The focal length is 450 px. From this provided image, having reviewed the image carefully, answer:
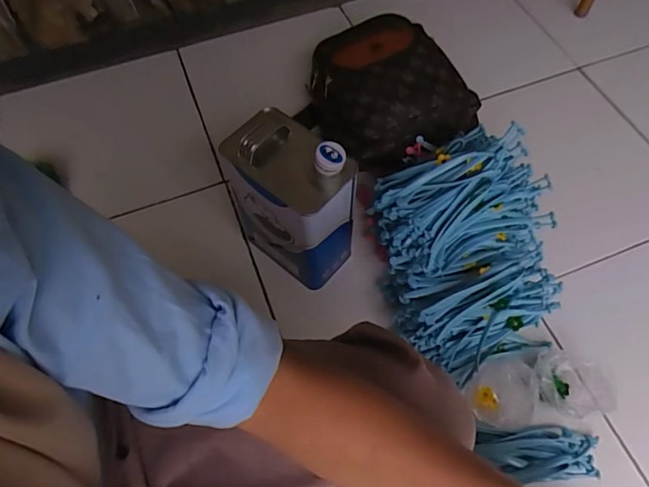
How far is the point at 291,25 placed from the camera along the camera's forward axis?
0.98 meters

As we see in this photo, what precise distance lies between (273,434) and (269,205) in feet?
1.17

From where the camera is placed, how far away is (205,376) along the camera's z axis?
9.55 inches

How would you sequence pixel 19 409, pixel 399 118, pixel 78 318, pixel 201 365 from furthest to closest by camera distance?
pixel 399 118 > pixel 201 365 > pixel 78 318 > pixel 19 409

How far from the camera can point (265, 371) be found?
26.3 cm

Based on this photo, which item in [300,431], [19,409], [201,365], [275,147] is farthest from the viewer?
[275,147]

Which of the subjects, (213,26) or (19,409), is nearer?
(19,409)

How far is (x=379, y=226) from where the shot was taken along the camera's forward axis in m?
0.71

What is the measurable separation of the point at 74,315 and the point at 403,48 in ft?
2.33

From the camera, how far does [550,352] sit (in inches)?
25.55

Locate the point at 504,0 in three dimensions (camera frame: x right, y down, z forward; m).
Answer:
(0.404, -0.547, 1.023)

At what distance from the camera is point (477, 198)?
2.125ft

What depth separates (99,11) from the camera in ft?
2.83

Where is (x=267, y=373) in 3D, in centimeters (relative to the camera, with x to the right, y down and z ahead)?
(-3.3, 7.5, 26.4)

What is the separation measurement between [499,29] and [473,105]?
40.1 cm

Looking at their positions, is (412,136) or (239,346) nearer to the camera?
(239,346)

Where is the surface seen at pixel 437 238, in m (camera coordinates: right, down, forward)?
(0.160, -0.007, 0.648)

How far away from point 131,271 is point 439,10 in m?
1.04

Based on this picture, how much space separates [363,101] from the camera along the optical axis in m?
0.74

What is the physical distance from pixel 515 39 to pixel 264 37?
0.57 meters

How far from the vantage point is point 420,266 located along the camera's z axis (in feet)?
2.19

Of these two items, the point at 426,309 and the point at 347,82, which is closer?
the point at 426,309
